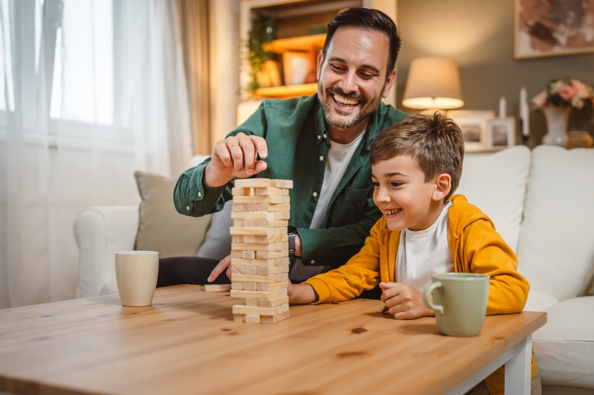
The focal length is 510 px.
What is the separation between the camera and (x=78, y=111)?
2.62 meters

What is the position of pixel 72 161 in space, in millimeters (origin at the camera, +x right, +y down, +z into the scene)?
(-1120, -182, 2562)

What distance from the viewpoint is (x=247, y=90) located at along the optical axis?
3.67 meters

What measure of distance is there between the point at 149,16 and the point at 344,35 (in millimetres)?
2065

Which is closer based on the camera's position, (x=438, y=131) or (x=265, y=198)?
(x=265, y=198)

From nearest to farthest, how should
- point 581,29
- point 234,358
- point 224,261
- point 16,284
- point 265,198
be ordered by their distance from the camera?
point 234,358 → point 265,198 → point 224,261 → point 16,284 → point 581,29

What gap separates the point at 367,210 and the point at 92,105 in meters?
1.83

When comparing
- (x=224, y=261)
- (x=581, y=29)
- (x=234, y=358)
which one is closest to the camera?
(x=234, y=358)

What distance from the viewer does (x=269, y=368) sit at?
56 cm

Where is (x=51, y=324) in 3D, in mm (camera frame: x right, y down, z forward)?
(-370, 193, 778)

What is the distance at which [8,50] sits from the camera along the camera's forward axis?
2.24 metres

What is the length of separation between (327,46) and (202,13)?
7.95 ft

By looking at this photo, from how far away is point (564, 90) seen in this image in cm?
306

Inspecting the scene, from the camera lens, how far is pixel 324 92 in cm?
151

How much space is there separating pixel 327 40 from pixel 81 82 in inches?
63.4

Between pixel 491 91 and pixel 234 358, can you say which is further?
pixel 491 91

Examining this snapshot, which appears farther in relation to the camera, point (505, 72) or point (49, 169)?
point (505, 72)

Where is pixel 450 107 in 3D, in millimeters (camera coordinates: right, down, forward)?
(1083, -635, 3629)

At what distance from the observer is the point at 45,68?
2414 millimetres

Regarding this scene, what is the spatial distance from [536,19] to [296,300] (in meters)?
3.26

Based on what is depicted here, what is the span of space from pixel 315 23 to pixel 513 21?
1.39 m

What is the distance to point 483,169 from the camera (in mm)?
1898

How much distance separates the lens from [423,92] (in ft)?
10.7
